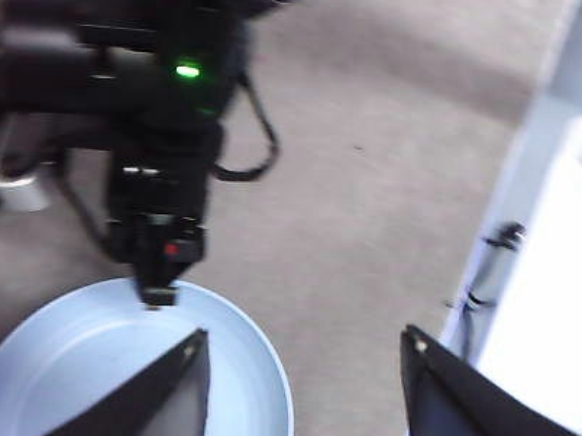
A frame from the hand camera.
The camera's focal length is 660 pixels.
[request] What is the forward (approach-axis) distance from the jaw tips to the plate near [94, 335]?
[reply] Along the tool axis, the plate near [94, 335] sits beyond the tool tip by 11.5 inches.
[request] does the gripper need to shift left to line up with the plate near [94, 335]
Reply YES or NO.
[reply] YES
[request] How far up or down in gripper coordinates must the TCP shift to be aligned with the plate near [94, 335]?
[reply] The up/down move of the end effector in its own frame that lines it up with the plate near [94, 335] is 6.7 inches down.
